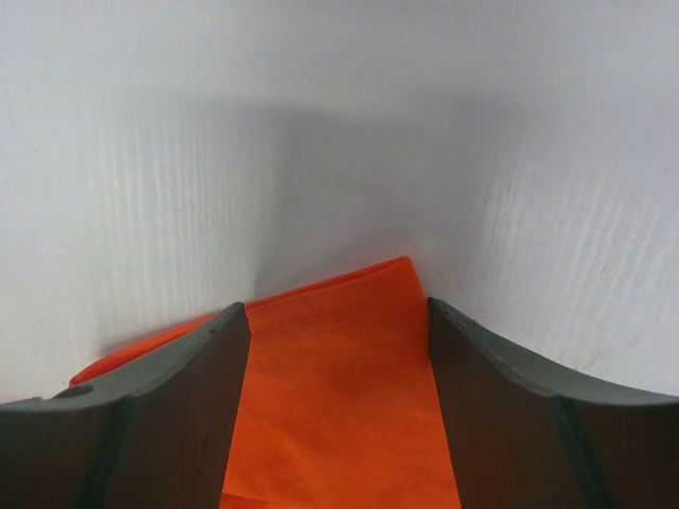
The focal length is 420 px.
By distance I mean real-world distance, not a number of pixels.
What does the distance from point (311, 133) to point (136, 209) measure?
73mm

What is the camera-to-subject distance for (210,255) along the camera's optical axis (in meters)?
0.16

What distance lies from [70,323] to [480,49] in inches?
7.50

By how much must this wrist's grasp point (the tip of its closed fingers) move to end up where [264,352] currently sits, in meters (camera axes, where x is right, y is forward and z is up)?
(-0.029, 0.014, -0.019)

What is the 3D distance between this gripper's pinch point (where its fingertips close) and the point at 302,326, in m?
0.02

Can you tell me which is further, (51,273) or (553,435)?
(51,273)

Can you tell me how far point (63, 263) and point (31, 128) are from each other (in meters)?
0.05

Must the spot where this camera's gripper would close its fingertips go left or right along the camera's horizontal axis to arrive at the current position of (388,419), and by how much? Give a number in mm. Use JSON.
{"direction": "right", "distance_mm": 21}

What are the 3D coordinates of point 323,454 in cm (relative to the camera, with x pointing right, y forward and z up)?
(-0.8, 17.8, -8.4)

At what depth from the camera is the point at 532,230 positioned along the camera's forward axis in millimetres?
140

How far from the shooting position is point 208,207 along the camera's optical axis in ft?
0.50

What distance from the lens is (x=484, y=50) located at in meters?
0.12

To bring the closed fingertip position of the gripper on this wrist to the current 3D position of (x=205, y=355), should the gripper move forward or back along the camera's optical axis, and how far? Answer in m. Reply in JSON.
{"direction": "back", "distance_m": 0.048}

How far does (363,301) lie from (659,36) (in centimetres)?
12.0

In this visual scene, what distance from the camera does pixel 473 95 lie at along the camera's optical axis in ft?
0.42

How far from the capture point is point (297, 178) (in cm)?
14.4

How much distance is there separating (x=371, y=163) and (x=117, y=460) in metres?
0.11

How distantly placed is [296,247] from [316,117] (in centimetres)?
4.6

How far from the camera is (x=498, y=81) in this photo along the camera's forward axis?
127mm

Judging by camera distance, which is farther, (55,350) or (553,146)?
(55,350)

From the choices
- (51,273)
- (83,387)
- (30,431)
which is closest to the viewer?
(30,431)

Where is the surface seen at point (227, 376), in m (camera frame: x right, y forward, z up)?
(-0.033, 0.119, -0.034)

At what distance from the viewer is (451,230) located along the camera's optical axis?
0.14 m

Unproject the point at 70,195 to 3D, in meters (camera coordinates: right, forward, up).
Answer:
(-0.104, 0.157, 0.025)

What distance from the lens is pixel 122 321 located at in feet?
0.57

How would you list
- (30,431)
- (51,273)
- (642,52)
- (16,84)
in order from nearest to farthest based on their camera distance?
(30,431) < (642,52) < (16,84) < (51,273)

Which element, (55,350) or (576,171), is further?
(55,350)
